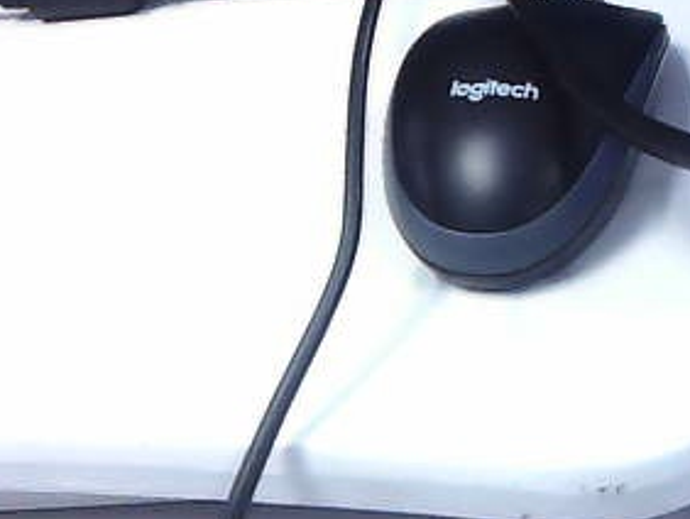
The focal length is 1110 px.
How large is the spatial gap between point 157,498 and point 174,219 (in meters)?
0.075

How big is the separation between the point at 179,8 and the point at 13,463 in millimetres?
185

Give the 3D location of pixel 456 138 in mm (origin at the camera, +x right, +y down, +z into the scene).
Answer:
(23, -25, 232)

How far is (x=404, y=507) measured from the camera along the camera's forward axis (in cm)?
21.5

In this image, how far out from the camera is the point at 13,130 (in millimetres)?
332

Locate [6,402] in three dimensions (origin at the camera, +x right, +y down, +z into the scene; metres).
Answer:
(-0.068, 0.028, 0.246)

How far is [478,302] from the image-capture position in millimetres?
235

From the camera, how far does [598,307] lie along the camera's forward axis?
226 millimetres

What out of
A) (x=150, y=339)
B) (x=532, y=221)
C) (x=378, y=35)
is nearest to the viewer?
(x=532, y=221)

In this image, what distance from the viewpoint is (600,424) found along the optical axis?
204mm

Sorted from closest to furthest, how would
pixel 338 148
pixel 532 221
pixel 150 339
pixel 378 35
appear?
pixel 532 221 → pixel 150 339 → pixel 338 148 → pixel 378 35

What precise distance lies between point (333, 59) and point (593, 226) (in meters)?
0.123

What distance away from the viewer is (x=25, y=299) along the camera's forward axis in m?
0.271

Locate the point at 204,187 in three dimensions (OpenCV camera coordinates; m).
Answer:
(-0.035, -0.019, 0.292)

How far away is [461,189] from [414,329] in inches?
1.21

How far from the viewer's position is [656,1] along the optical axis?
320mm

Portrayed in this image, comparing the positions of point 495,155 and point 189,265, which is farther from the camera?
point 189,265

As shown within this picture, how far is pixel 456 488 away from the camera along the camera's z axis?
0.207 meters

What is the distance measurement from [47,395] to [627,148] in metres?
0.132

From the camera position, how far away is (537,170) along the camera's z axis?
225mm

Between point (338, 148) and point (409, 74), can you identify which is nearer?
point (409, 74)

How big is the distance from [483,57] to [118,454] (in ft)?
0.361

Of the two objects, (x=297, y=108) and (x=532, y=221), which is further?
(x=297, y=108)
